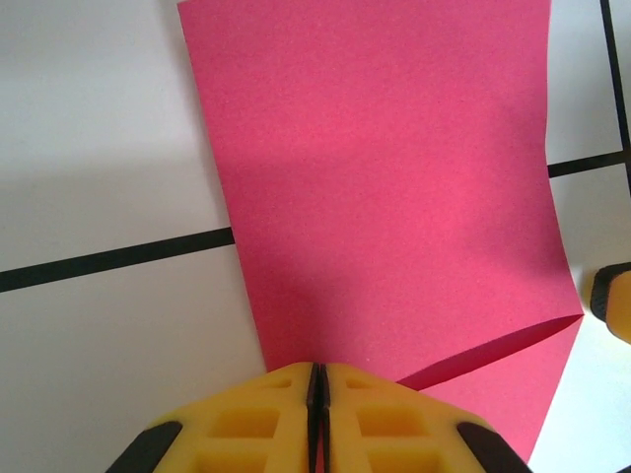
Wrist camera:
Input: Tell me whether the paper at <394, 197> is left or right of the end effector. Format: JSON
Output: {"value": "right"}
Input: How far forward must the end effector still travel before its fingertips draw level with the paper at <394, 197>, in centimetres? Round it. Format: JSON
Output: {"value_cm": 3}
